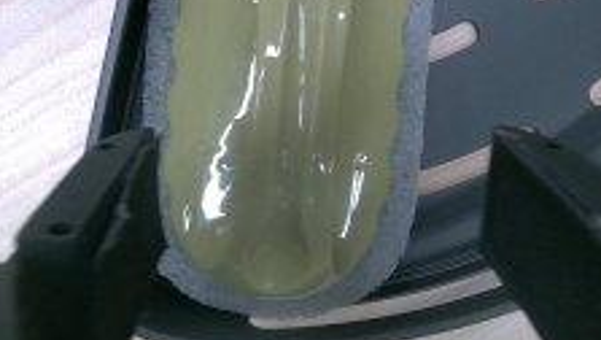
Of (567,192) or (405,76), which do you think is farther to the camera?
(405,76)

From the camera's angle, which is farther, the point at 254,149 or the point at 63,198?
the point at 254,149

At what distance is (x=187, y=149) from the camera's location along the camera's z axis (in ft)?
0.49

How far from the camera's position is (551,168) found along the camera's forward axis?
87mm

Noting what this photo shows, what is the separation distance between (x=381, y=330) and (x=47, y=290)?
11.1 cm

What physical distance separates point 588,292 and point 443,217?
0.12m

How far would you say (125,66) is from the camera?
6.34 inches

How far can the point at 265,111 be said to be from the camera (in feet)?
0.48

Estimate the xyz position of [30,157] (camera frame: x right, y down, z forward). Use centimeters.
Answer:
(-8.7, -0.4, 18.2)

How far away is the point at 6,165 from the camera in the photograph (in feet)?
0.59

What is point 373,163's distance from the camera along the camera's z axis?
159 mm

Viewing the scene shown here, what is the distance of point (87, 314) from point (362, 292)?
11.2cm

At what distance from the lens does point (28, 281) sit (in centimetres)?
6.8

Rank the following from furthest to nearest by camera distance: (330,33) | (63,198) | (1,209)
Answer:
(1,209)
(330,33)
(63,198)

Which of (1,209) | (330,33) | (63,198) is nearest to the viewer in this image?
(63,198)

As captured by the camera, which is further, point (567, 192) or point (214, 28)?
point (214, 28)

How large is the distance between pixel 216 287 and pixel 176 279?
0.52 inches

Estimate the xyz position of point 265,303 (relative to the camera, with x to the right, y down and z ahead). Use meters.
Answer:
(-0.010, 0.037, 0.163)

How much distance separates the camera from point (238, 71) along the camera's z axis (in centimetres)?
14.6

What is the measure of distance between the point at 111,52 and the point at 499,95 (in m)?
0.12

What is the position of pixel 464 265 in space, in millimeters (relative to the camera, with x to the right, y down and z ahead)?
(53, 31, 197)

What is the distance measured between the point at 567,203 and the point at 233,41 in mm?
92

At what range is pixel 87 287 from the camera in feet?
0.23
